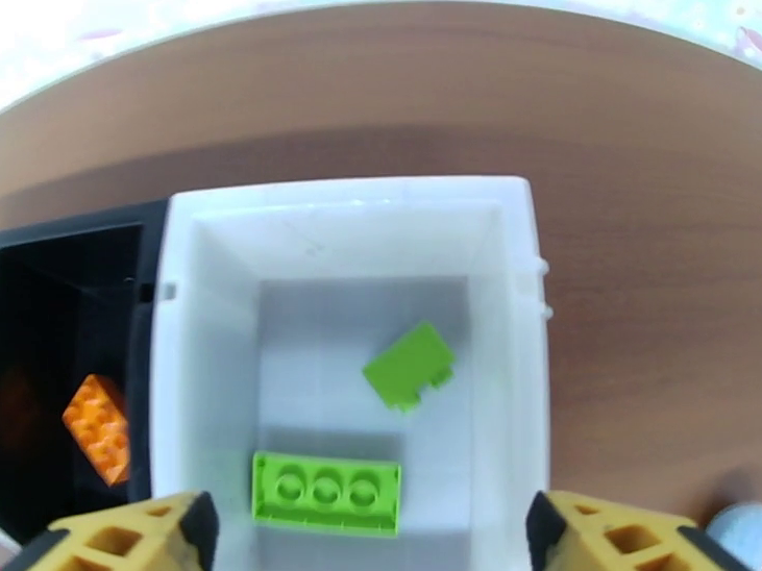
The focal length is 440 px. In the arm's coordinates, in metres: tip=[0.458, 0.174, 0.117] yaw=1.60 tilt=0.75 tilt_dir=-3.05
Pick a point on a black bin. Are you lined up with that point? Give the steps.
Black bin: pixel (65, 253)
Going straight down, the gripper lands at: (401, 476)
Offset right in the image ~ -0.147 m
Offset up in the image ~ 0.086 m
Image right, in the arm's axes = (cos(yaw), sin(yaw)) = (cos(1.60), sin(1.60)) = (-0.029, 1.000)
Image up, in the arm's axes = (-sin(yaw), cos(yaw)) = (-1.000, -0.029)
Move = offset right * image right + offset up * image up = -0.147 * (-0.029, 1.000) + 0.086 * (-1.000, -0.029) = (-0.082, -0.149) m
Target = tip + move = (0.458, 0.174) + (-0.082, -0.149) = (0.376, 0.025) m
Distance to move = sqrt((-0.082)**2 + (-0.149)**2) = 0.170 m
Lined up (within 0.02 m)? 0.170 >= 0.02, so no
